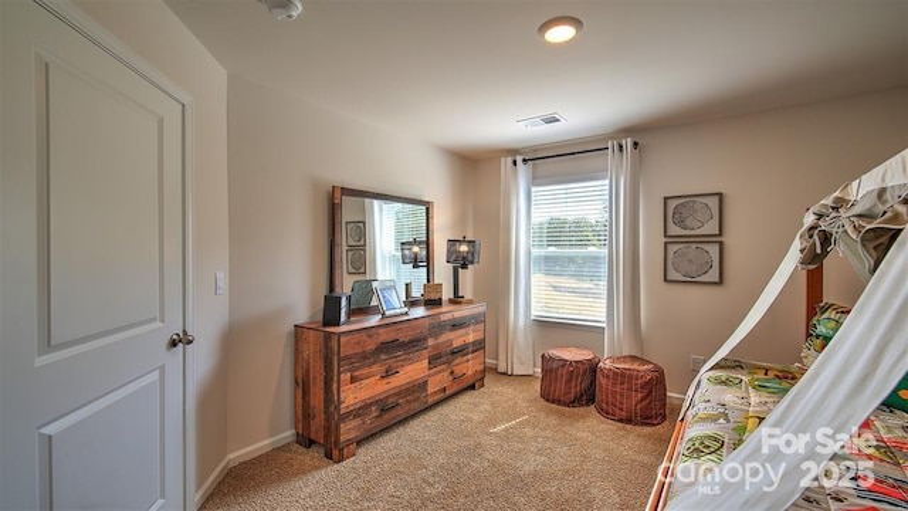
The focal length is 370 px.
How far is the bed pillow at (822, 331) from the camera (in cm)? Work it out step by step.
Endpoints: (841, 304), (801, 365)
Physical size ~ 40.4 cm
Apparent size = sqrt((841 - 801)**2 + (365 - 304)**2) = 73 px
Depth = focal length * physical size / apparent size = 370 * 40.4 / 73 = 204.8 cm
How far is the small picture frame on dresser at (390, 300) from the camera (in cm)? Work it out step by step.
Endpoints: (384, 280), (395, 315)
Physical size ~ 29.4 cm
Apparent size = sqrt((395 - 384)**2 + (315 - 280)**2) = 37 px
Depth = focal length * physical size / apparent size = 370 * 29.4 / 37 = 294.0 cm
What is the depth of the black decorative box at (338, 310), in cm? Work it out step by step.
Endpoints: (336, 292), (336, 326)
Physical size ~ 22.5 cm
Apparent size = 326 - 292 = 34 px
Depth = focal length * physical size / apparent size = 370 * 22.5 / 34 = 244.9 cm
